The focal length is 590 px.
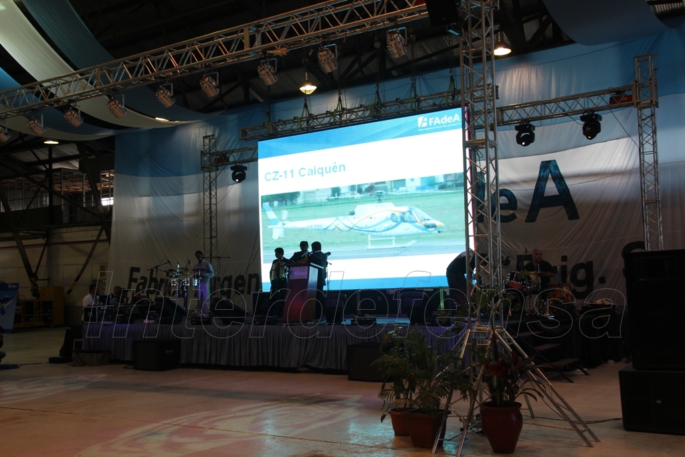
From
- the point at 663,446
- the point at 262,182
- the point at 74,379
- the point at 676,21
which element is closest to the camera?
the point at 663,446

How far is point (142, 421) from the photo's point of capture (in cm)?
536

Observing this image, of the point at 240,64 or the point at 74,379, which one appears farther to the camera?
the point at 240,64

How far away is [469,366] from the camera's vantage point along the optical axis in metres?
4.34

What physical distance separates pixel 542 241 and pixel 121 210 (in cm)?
980

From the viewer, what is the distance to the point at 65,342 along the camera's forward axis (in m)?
10.1

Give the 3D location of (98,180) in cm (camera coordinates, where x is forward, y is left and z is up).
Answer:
(1958, 805, 159)

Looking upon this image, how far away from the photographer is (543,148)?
11125 millimetres

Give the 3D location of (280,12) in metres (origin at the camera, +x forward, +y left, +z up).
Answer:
(12.34, 1.28, 4.49)

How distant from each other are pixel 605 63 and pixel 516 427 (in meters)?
8.65

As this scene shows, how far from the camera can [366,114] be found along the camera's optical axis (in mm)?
12672

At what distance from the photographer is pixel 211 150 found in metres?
14.0

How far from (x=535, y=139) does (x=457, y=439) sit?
26.2 feet

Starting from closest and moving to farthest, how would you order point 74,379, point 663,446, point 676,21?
point 663,446
point 74,379
point 676,21

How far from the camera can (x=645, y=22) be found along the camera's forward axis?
9.05 metres

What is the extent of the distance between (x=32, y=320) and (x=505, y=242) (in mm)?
16009

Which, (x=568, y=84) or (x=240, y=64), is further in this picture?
(x=240, y=64)

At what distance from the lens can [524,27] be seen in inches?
490

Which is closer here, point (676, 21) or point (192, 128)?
point (676, 21)

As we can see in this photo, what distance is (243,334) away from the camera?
8.57 metres

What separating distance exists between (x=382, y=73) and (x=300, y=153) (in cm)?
273

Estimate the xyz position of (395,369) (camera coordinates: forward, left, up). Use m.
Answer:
(4.39, -0.39, -1.04)

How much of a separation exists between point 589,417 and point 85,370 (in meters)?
7.23
